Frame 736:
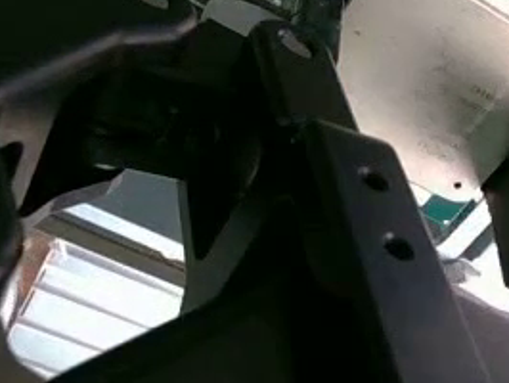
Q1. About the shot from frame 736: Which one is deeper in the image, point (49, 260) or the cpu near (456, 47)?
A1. point (49, 260)

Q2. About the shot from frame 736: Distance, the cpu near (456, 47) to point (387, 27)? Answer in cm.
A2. 1.4

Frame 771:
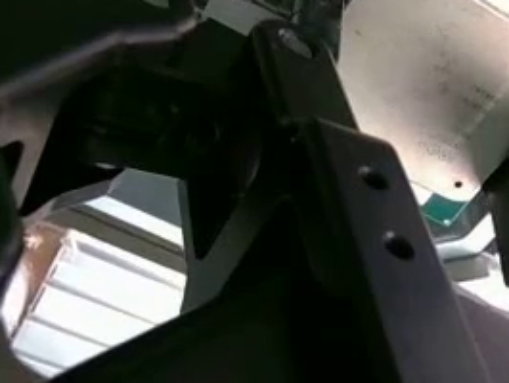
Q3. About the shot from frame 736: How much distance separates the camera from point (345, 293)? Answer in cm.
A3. 7.7

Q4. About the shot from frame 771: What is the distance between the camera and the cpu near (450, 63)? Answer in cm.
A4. 14.6

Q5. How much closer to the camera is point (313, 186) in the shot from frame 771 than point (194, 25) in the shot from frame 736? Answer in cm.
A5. 2.6

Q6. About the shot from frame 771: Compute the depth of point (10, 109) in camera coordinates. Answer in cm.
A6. 8.6

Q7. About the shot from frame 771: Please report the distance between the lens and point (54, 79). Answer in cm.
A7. 9.2

